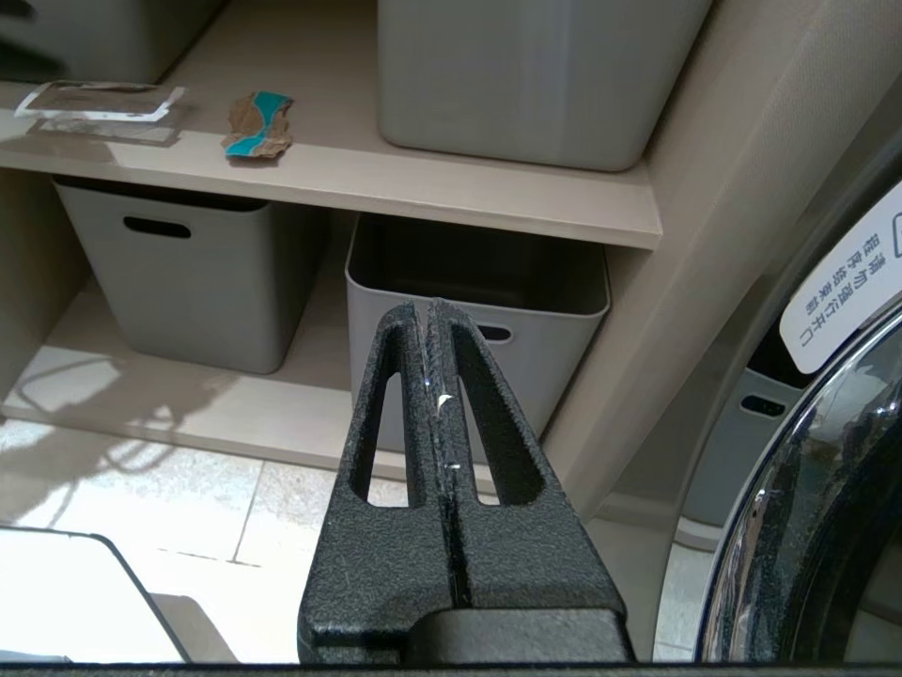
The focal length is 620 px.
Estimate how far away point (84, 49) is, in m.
0.56
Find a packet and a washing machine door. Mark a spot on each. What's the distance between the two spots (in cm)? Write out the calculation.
Packet: pixel (258, 127), depth ≈ 55.5 cm
Washing machine door: pixel (850, 470), depth ≈ 25.7 cm
Difference in the image plane ≈ 39.5 cm
Depth difference = 55.5 - 25.7 = 29.8 cm
Distance = √(difference in the image plane² + depth difference²) = √(39.5² + 29.8²) = 49.5 cm
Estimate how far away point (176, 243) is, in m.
0.70
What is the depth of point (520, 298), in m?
0.82
